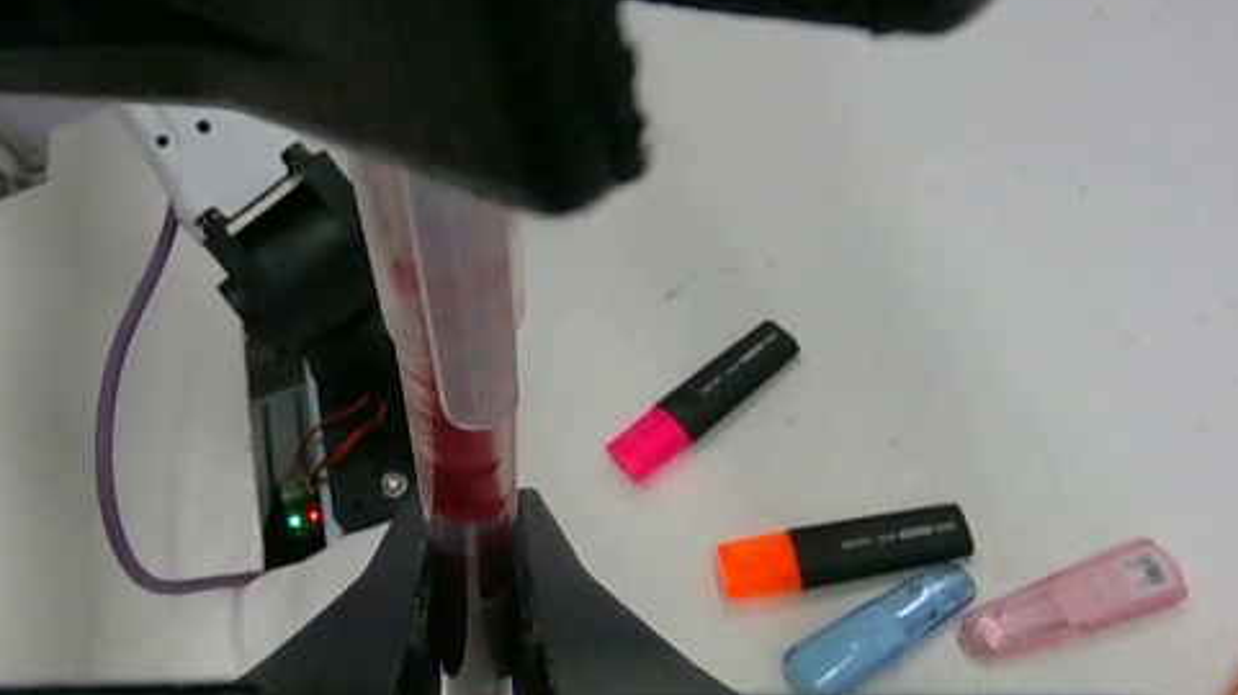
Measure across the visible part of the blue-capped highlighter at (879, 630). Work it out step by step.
Real size ≈ 2.5 cm
Edges: (865, 606), (897, 661)
Size in the image = √((897 - 865)² + (661 - 606)²) = 64 px
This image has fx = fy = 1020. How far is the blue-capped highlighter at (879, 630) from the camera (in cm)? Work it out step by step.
Depth = focal length × real size / size in the image = 1020 × 2.5 / 64 = 39.8 cm
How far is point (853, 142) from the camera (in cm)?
55.3
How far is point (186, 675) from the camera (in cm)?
50.0
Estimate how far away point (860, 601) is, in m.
0.432
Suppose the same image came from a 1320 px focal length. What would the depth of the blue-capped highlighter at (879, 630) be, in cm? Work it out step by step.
Depth = focal length × real size / size in the image = 1320 × 2.5 / 64 = 51.6 cm
